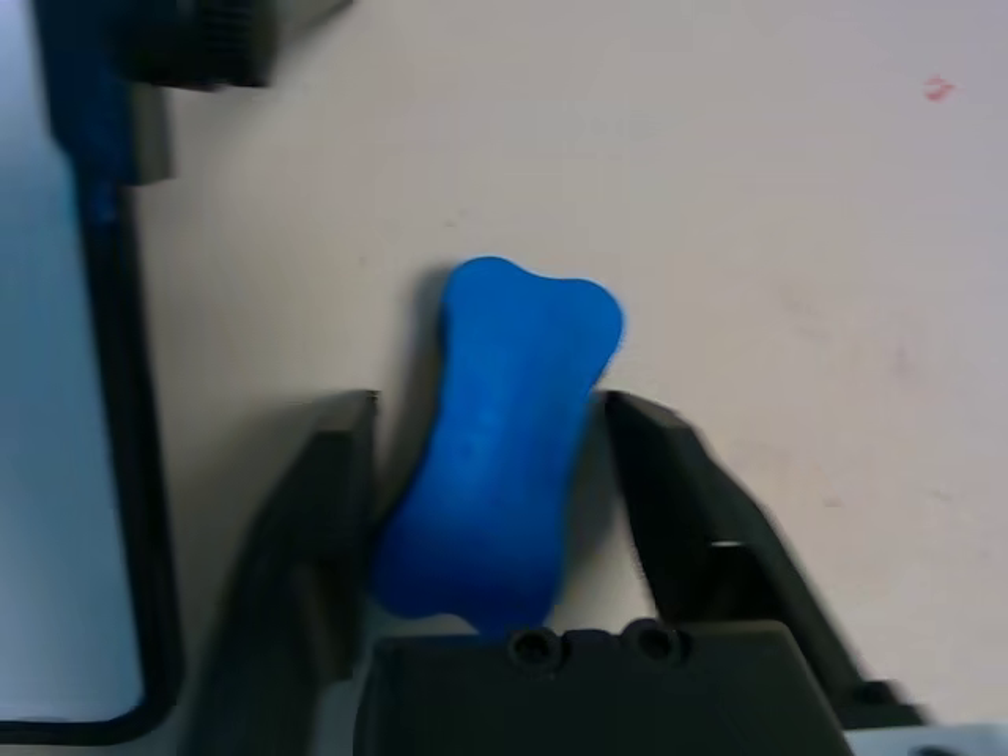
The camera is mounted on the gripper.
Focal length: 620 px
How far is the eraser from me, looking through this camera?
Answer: 12.7 centimeters
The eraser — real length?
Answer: 7.1 centimeters
